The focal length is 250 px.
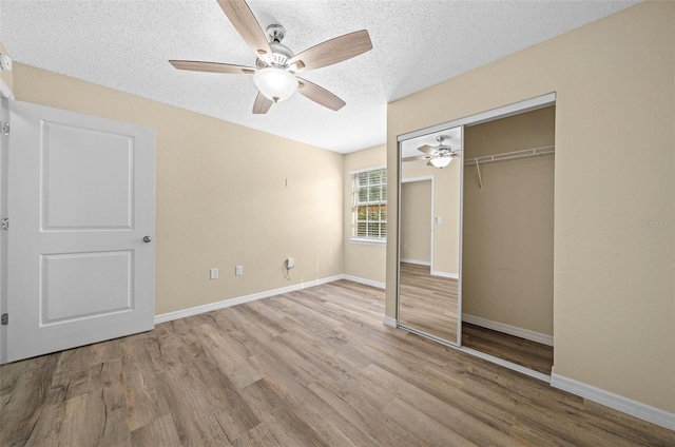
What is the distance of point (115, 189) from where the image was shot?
2426 millimetres

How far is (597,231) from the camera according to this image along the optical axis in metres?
1.63

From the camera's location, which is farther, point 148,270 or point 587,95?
point 148,270

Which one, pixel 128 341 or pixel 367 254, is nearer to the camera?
pixel 128 341

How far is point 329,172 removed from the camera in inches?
182

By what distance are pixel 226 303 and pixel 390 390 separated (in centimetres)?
245

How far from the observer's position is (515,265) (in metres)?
2.55

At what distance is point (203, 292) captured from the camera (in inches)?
123

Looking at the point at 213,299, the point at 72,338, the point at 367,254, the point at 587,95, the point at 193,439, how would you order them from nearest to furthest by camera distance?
the point at 193,439, the point at 587,95, the point at 72,338, the point at 213,299, the point at 367,254

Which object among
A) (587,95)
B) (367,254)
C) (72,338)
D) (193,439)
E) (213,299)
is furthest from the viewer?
(367,254)

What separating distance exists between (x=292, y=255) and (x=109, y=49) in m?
3.04

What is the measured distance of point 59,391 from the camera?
1690mm

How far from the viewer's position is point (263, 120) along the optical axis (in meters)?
3.28

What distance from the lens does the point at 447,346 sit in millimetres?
2303

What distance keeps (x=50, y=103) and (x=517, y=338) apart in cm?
492

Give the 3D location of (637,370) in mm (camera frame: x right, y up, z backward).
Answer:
(1816, -891, -1503)

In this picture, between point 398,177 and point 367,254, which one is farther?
point 367,254

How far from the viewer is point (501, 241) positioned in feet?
8.66

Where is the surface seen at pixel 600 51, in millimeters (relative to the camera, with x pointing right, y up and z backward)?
(1718, 1126, -1621)

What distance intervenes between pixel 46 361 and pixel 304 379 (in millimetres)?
2145

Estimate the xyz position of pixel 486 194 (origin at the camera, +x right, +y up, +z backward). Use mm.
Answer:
(1635, 318, -2721)

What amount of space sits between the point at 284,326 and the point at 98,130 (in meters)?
2.64

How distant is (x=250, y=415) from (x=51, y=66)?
3.28 metres
